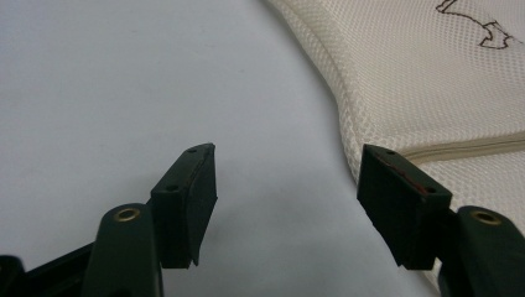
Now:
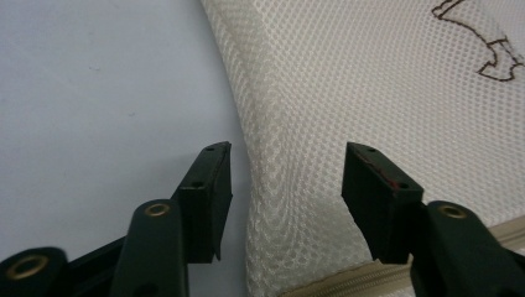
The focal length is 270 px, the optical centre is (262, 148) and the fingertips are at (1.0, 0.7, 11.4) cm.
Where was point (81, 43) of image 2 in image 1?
[196, 31]
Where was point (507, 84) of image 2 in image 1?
[503, 50]
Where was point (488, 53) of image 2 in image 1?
[484, 32]
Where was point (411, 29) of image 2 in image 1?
[423, 20]
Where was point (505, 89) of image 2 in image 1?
[503, 53]
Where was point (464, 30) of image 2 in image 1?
[463, 18]
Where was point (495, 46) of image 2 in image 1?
[489, 26]
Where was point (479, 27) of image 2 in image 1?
[474, 15]
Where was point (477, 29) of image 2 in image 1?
[473, 16]
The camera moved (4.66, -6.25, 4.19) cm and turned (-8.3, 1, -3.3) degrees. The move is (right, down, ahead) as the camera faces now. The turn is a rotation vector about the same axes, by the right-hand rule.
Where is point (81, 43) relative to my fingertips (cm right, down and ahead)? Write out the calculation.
In image 1: (196, 31)
Lens distortion: small
With the camera's turn undone = (196, 31) rotated by (8.3, -1, 3.3) degrees = (194, -24)
Disparity in x = 194 - 81 = 113 px
Pixels from centre = 194 - 262 = -68 px
Depth = (focal length * move right - pixels from centre * move ahead) / disparity = (270 * 4.66 - (-68) * 4.19) / 113 = (1258.2 - (-284.92)) / 113 = 1543.12 / 113 = 13.7 cm
Right of the camera ~ -9.4 cm
Down from the camera ~ -5.4 cm
Offset = (right, down, depth) - fingertips = (-9.4, -5.4, 13.7) - (1.0, 0.7, 11.4) = (-10.4, -6.1, 2.3) cm
Would the fingertips close on that exact spot? no
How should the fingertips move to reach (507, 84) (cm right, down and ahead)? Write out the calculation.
In image 1: (503, 50)
Lens distortion: small
With the camera's turn undone = (503, 50) rotated by (8.3, -1, 3.3) degrees = (516, 20)
Disparity in y = 20 - 84 = -64 px
Pixels from centre = 20 - 148 = -128 px
Depth = (focal length * move down - pixels from centre * move ahead) / disparity = (270 * (-6.25) - (-128) * 4.19) / (-64) = (-1687.5 - (-536.32)) / (-64) = -1151.18 / (-64) = 18.0 cm
Right of the camera ~ 16.5 cm
Down from the camera ~ -4.3 cm
Offset = (right, down, depth) - fingertips = (16.5, -4.3, 18.0) - (1.0, 0.7, 11.4) = (15.5, -5.0, 6.6) cm
Would the fingertips close on that exact spot? no
